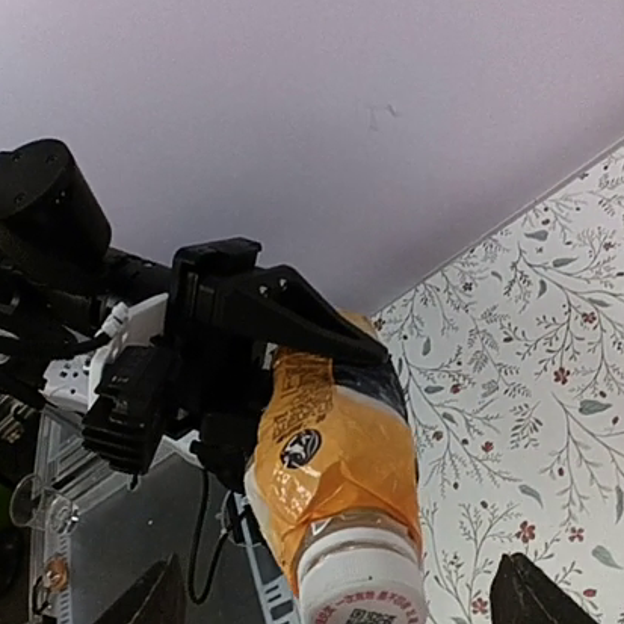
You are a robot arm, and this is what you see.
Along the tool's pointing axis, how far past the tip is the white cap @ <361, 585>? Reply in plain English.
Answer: Depth-wise, along the approach, the white cap @ <361, 585> lies in front of the fingers by 5 mm.
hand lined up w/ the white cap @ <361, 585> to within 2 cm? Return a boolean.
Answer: true
